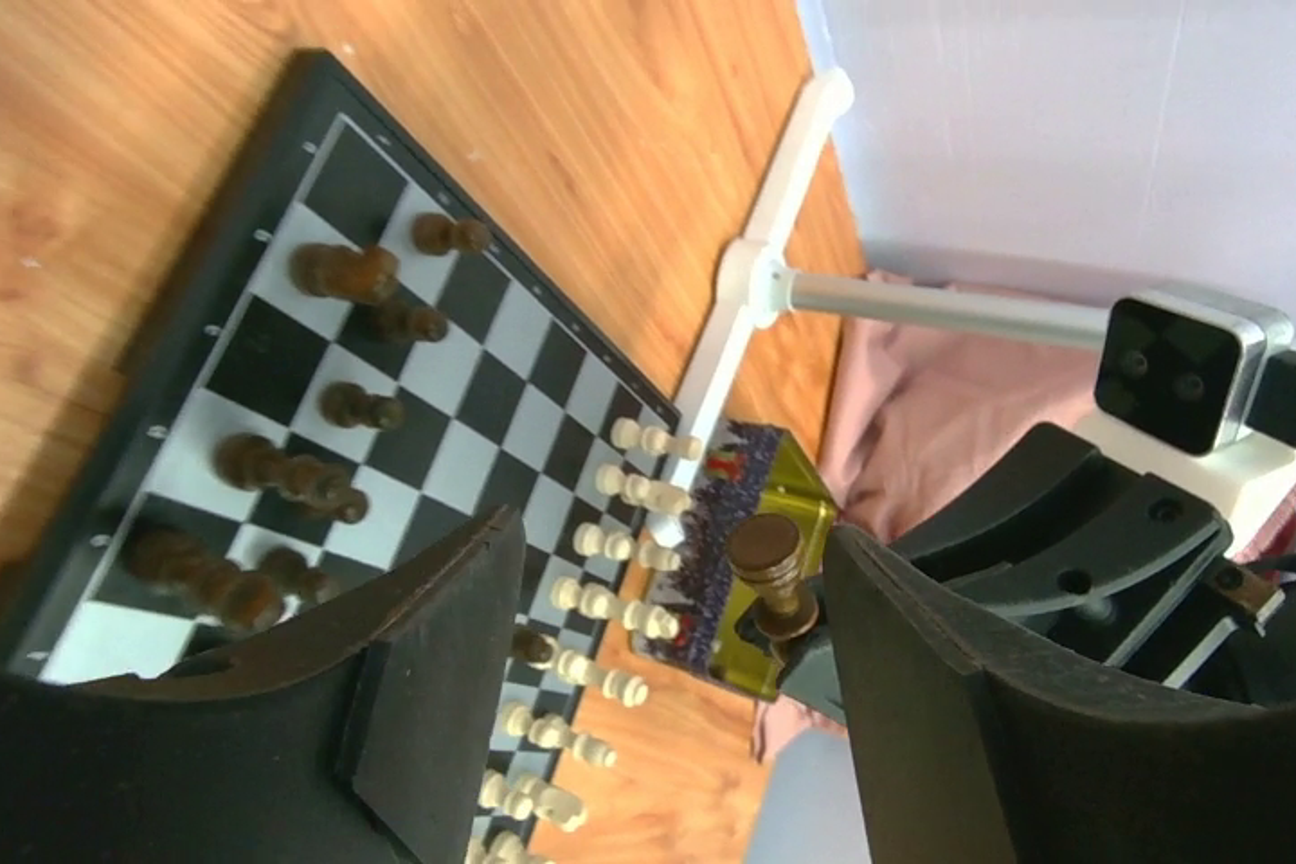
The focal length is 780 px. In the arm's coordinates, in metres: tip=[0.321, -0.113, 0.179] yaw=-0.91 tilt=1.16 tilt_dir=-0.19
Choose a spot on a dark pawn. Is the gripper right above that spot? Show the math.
Dark pawn: pixel (440, 234)
Going straight down, the gripper lands at: (223, 438)
Gap right in the picture: about 0.078 m
Gap up in the picture: about 0.060 m
Picture right, in the arm's axes = (cos(yaw), sin(yaw)) = (cos(-0.91), sin(-0.91)) = (0.614, -0.790)
Picture up, in the arm's axes = (-sin(yaw), cos(yaw)) = (0.790, 0.614)
Move = gap right * picture right + gap up * picture up = 0.078 * (0.614, -0.790) + 0.060 * (0.790, 0.614) = (0.095, -0.025) m
Goal = tip + move = (0.321, -0.113) + (0.095, -0.025) = (0.416, -0.138) m
Length of the move = sqrt(0.095^2 + (-0.025)^2) = 0.098 m
Lined up (within 0.02 m)? 0.098 >= 0.02, so no
